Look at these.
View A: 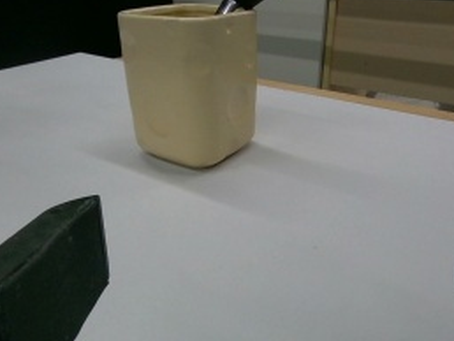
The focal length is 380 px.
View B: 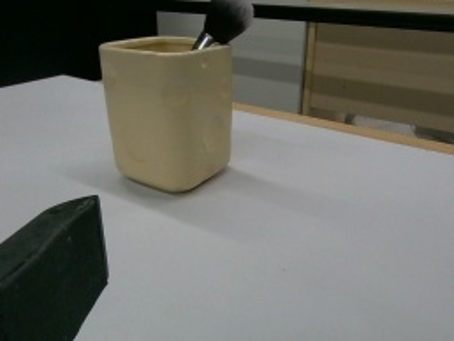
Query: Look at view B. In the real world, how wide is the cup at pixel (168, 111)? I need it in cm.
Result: 9.7 cm
